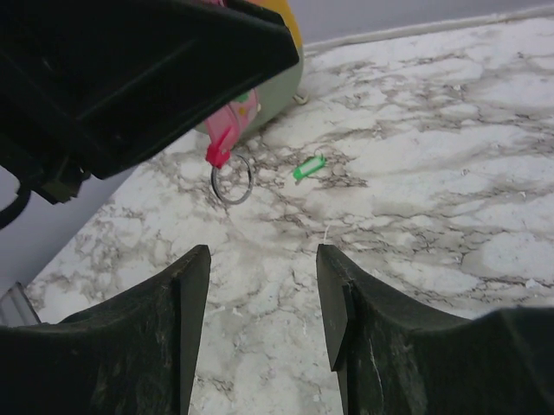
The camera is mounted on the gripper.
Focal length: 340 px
Which is the more distant of pixel [161, 51] and the point at [227, 131]? The point at [227, 131]
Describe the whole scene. A pale surface with grey marble-like veining fills most of the view, with a small green item lying on it. Two black ridged gripper fingers come in from the bottom, and a large blurry black shape covers the upper left. Behind that shape are something pink with a dark ring near its tip and part of a yellow and greyish-green object.
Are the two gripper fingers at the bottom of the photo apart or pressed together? Apart
For this image, determine the depth of pixel [2, 306]. 636 mm
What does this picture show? A close view past black gripper parts of a pale, marbled surface with a small green item and a pink item with a dark ring on it.
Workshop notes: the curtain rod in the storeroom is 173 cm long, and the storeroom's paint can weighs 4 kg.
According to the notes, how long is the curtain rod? 173 cm
How far off is pixel [183, 354] from pixel [161, 51]? 97 mm
